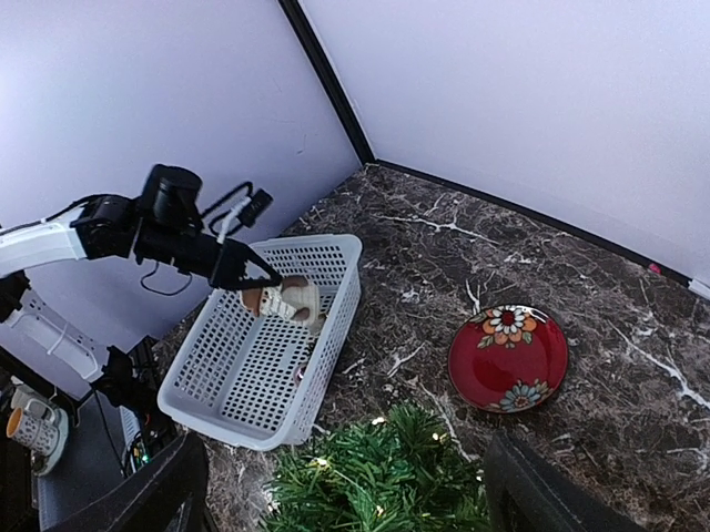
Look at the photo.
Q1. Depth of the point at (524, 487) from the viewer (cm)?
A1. 7.1 cm

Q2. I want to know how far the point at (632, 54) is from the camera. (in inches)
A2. 11.7 in

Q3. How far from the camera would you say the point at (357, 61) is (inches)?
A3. 28.7 in

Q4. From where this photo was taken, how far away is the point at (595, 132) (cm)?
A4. 41.5 cm

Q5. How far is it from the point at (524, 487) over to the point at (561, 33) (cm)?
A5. 49.3 cm

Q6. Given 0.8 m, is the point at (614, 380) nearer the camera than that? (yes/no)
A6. Yes

